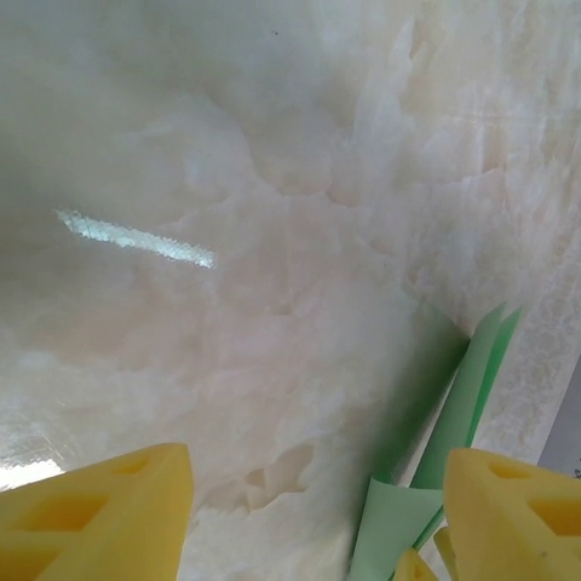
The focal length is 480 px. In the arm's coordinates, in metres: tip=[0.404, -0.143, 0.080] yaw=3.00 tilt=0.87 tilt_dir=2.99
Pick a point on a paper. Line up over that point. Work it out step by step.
Paper: at (400, 519)
Spot straight below the gripper: (141, 350)
Error right in the image ≈ 0.098 m
Error up in the image ≈ -0.133 m
Image right, in the arm's axes = (cos(yaw), sin(yaw)) = (cos(3.00), sin(3.00)) = (-0.990, 0.141)
Image up, in the arm's axes = (-sin(yaw), cos(yaw)) = (-0.141, -0.990)
Move = error right × image right + error up × image up = 0.098 × (-0.990, 0.141) + (-0.133) × (-0.141, -0.990) = (-0.078, 0.145) m
New position = tip + move = (0.404, -0.143) + (-0.078, 0.145) = (0.326, 0.002) m
Length of the move = √((-0.078)² + 0.145²) = 0.165 m
Lined up already (within 0.02 m)? 0.165 ≥ 0.02, so no
